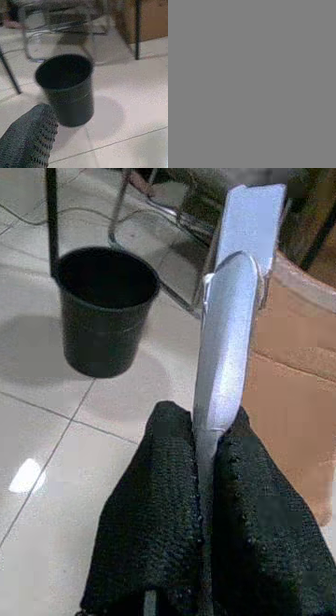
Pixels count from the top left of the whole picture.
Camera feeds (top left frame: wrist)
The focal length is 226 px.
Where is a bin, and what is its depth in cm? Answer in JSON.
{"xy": [65, 89], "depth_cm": 85.0}
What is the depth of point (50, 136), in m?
0.093
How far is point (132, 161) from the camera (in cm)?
88.7
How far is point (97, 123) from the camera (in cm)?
102.9
